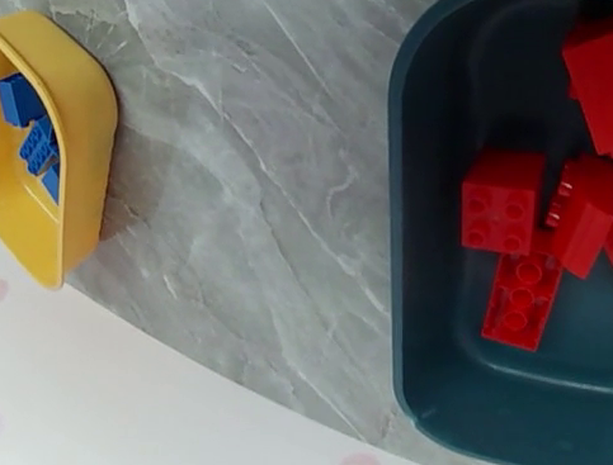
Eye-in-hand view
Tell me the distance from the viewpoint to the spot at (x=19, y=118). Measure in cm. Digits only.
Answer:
39.3
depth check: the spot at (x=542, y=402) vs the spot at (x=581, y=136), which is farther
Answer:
spot at (x=542, y=402)
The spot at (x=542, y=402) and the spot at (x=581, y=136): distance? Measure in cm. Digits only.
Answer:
15.9
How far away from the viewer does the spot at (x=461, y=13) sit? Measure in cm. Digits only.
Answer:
17.1
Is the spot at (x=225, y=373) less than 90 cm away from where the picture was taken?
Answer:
Yes
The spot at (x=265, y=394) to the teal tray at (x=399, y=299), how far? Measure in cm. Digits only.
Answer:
28.1
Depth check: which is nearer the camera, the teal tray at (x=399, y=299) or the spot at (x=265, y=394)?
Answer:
teal tray at (x=399, y=299)
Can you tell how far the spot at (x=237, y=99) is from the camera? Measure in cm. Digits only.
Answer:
30.5
